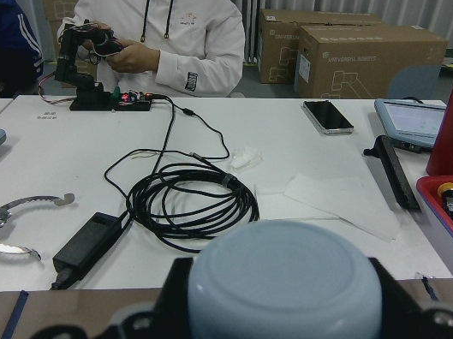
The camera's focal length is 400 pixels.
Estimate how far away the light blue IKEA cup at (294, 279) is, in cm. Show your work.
Physical size ≈ 5.6 cm
Endpoints: (189, 279), (378, 279)
Apparent size = 378 - 189 = 189 px
Distance = focal length · physical size / apparent size = 400 · 5.6 / 189 = 11.9 cm
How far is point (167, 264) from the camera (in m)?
0.594
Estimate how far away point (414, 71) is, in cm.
266.1
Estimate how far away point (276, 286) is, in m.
0.112
